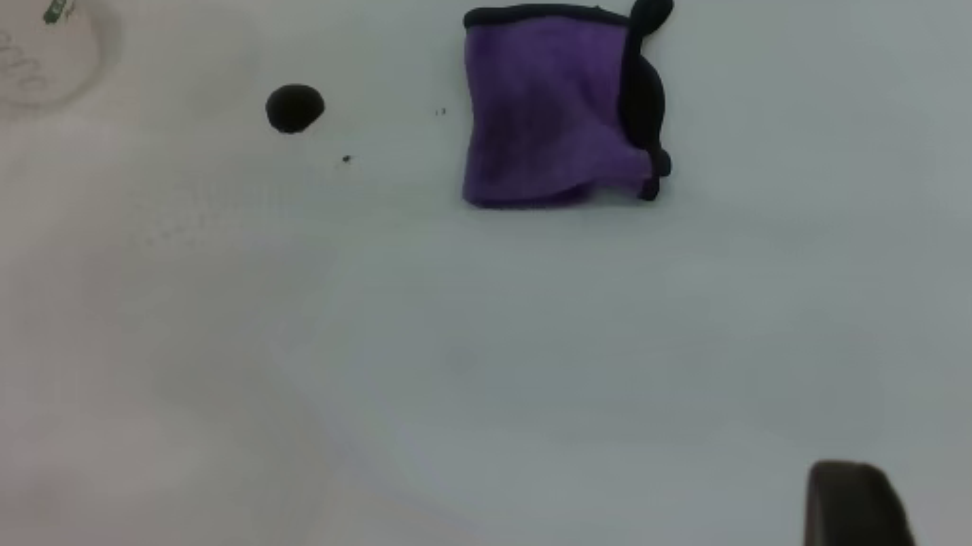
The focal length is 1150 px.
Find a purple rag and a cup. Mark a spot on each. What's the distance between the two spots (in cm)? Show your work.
Purple rag: pixel (556, 109), depth ≈ 57.3 cm
Cup: pixel (38, 10), depth ≈ 56.1 cm
Difference in the image plane ≈ 25.3 cm
Depth difference = 57.3 − 56.1 = 1.2 cm
Straight-line distance = √(difference in the image plane² + depth difference²) = √(25.3² + 1.2²) = 25.3 cm
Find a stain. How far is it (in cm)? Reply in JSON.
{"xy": [294, 109], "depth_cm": 60.2}
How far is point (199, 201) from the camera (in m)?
0.575
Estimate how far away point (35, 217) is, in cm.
57.6
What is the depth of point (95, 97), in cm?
61.3
